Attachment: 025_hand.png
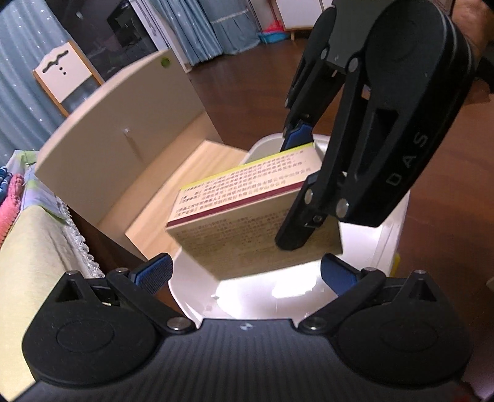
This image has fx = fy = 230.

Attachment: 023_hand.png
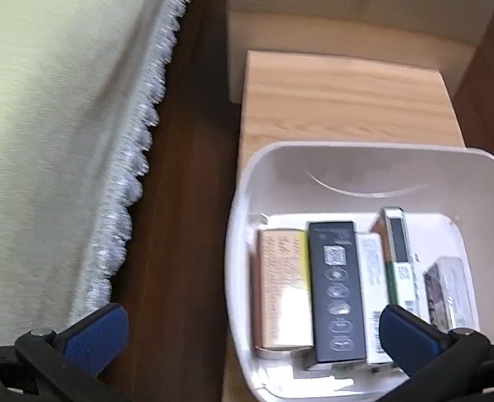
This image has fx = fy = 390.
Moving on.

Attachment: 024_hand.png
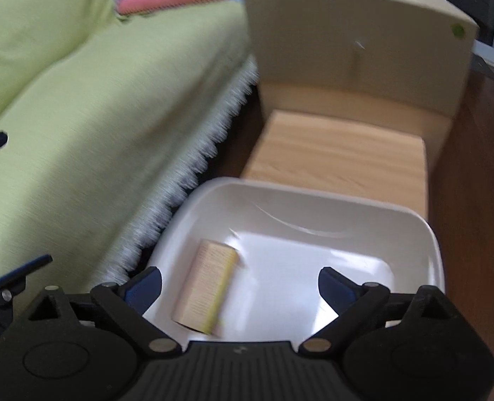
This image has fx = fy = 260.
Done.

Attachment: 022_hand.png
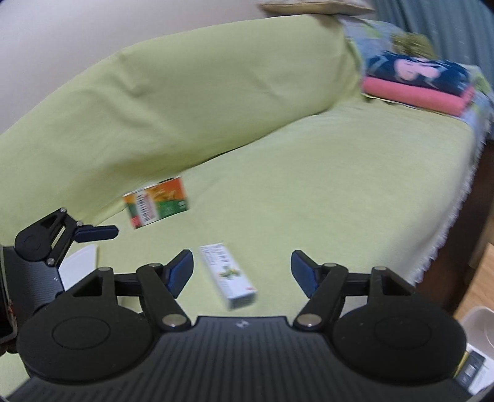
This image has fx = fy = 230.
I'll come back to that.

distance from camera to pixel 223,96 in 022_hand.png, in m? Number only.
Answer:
0.67
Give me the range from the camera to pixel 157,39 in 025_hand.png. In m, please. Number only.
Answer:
1.60
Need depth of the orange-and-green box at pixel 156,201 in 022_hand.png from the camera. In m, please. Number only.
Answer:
0.50
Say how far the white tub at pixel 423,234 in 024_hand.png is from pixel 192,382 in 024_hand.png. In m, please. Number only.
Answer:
0.27
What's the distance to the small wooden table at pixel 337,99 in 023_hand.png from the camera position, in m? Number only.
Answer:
0.53
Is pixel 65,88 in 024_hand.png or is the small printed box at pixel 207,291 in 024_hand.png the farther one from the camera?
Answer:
pixel 65,88 in 024_hand.png
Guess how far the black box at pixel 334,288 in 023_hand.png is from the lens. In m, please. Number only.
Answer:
0.32
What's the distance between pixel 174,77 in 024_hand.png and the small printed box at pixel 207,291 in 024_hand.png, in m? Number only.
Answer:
0.39
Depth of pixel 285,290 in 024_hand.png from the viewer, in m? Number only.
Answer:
0.34
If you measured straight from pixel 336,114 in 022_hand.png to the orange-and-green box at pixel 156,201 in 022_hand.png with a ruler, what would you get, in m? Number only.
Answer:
0.70
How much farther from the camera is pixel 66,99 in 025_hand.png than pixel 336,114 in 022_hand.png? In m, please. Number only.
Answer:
0.33
